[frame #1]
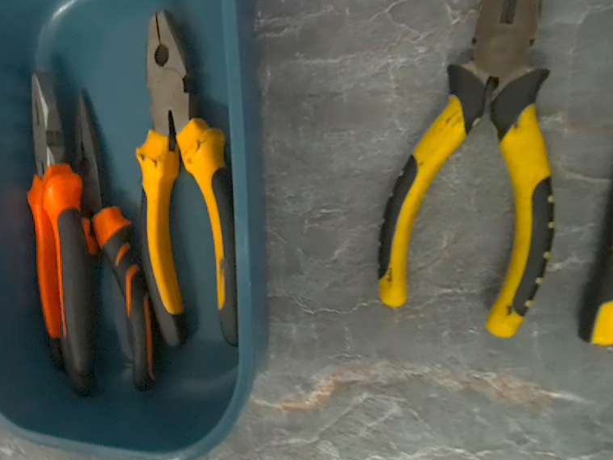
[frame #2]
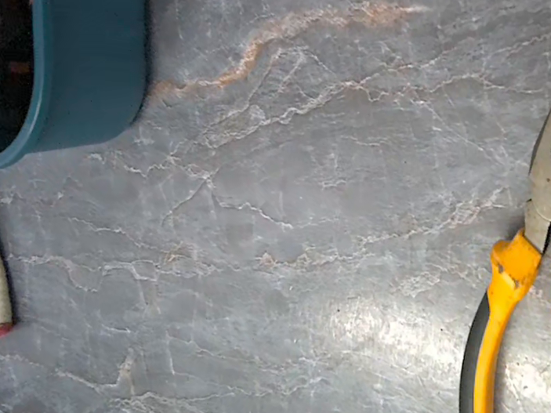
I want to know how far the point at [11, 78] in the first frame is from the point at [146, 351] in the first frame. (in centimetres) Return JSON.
{"value_cm": 16.8}
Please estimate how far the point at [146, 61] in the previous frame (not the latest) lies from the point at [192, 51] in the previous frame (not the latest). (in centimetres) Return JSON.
{"value_cm": 2.8}
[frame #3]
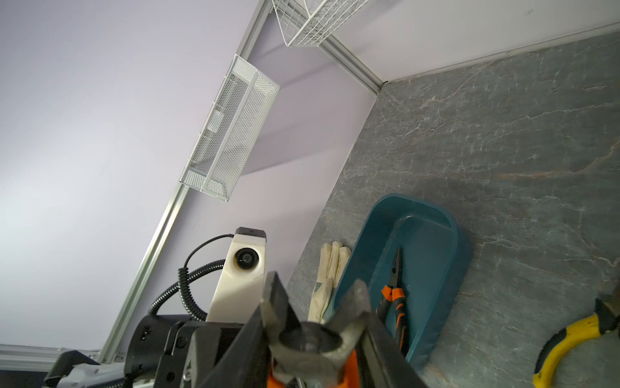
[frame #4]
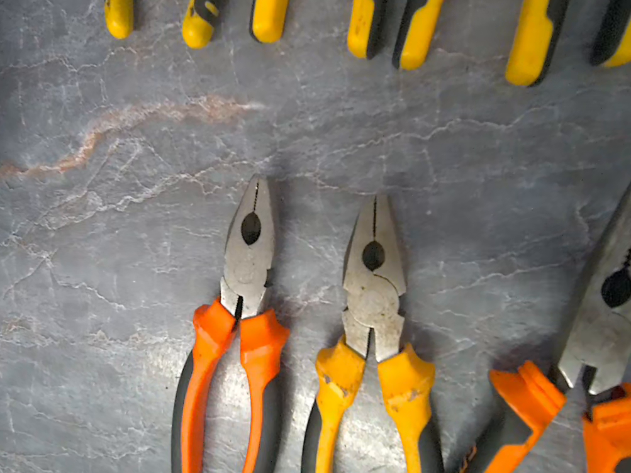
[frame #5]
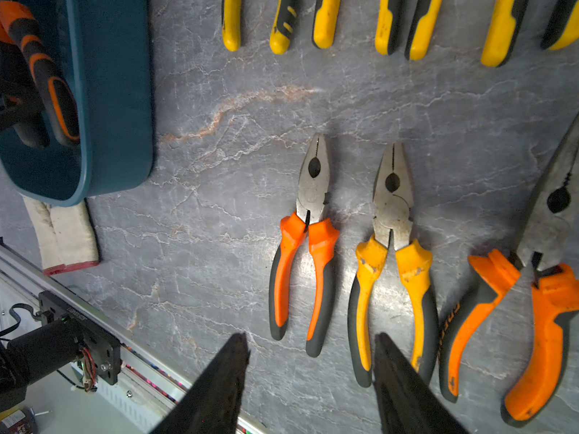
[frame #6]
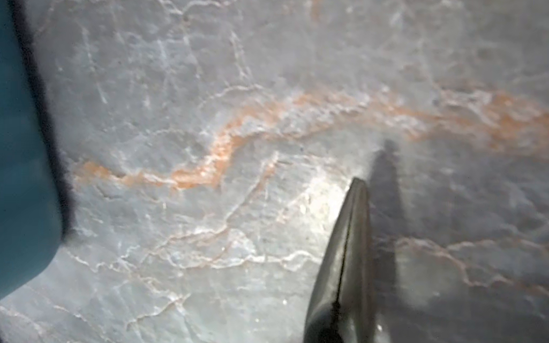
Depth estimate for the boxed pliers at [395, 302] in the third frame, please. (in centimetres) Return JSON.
{"value_cm": 35.2}
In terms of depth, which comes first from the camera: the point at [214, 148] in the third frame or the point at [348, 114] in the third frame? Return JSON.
{"value": "point at [214, 148] in the third frame"}
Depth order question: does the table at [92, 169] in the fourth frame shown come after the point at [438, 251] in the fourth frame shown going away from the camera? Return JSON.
{"value": true}
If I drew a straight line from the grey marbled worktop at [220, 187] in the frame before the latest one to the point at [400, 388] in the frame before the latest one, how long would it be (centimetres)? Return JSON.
{"value_cm": 19.7}
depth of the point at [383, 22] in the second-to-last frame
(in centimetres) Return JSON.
{"value_cm": 13.0}
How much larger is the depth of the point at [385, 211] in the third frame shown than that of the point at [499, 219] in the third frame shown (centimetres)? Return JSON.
{"value_cm": 11.2}
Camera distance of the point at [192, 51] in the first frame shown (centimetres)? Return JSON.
{"value_cm": 28.3}
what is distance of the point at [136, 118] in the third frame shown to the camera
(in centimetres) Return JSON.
{"value_cm": 52.3}
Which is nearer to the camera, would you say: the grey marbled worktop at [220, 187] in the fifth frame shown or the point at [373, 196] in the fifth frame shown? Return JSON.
{"value": "point at [373, 196] in the fifth frame shown"}
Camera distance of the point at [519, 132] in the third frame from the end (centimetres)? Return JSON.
{"value_cm": 17.6}
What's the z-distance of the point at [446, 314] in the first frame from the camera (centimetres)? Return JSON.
{"value_cm": 26.7}
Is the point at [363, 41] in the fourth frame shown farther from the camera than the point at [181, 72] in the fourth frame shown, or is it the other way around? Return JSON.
{"value": "point at [181, 72] in the fourth frame shown"}
